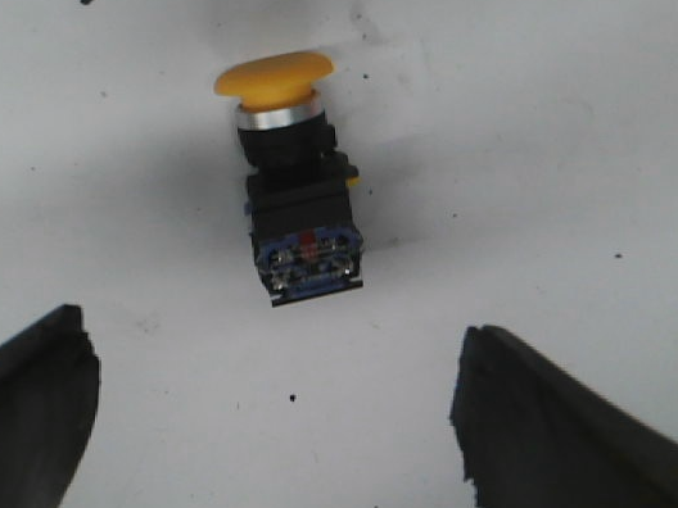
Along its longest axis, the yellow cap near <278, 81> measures 4 cm.
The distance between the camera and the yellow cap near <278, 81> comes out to 19 cm.
